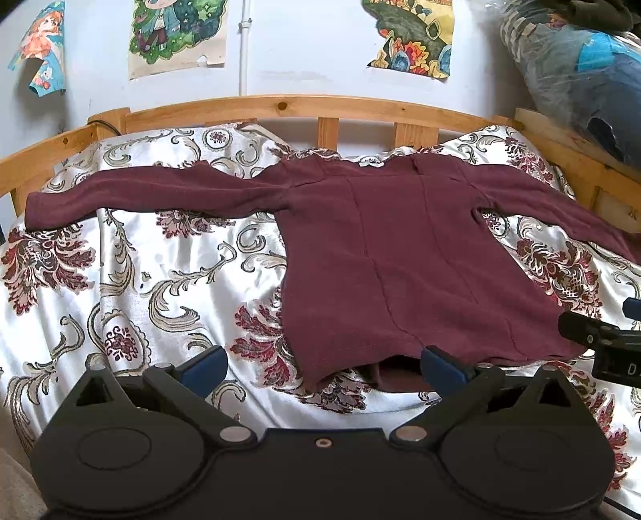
Estimate the distance between the camera and pixel (x=229, y=58). (Unit: inches)
21.7
which one closer to camera, pixel (x=188, y=235) or the wooden rail near (x=280, y=106)?
pixel (x=188, y=235)
From where this photo was taken, how far away is pixel (x=438, y=73)? (Unit: inches)
24.8
What margin of depth does pixel (x=540, y=141) have over pixel (x=182, y=241)? (Unit: inches)
8.2
From the camera, how far is pixel (x=449, y=193)? (Unit: inches)
19.2
